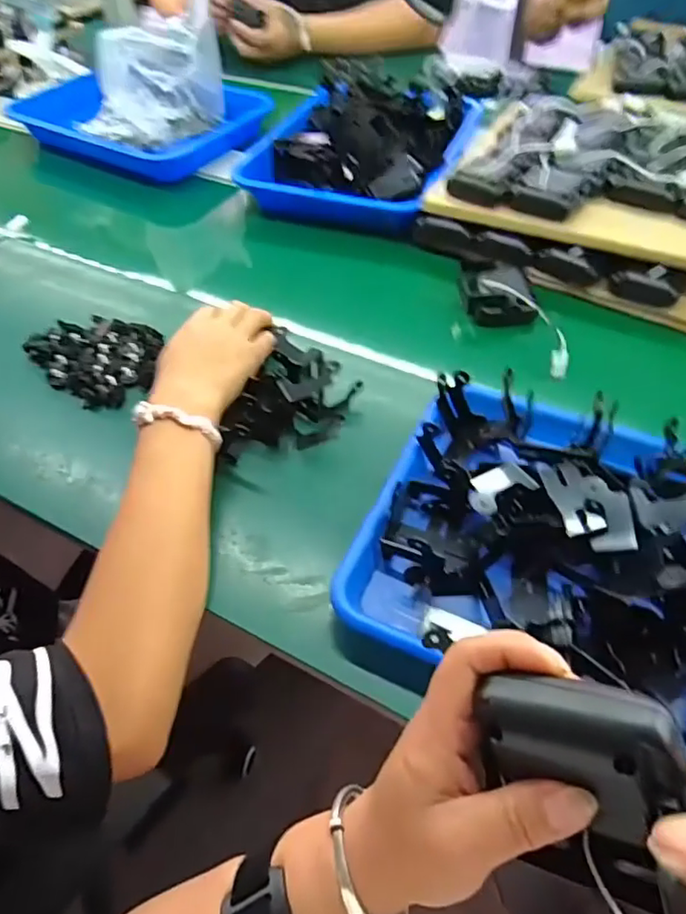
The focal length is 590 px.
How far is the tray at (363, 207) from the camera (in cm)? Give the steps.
Edges: (233, 179), (480, 105)
Actual size ≈ 35.8 cm
Size in the image = √((480 − 233)² + (179 − 105)²) = 258 px
Depth = focal length × actual size ÷ size in the image = 590 × 35.8 ÷ 258 = 81.9 cm
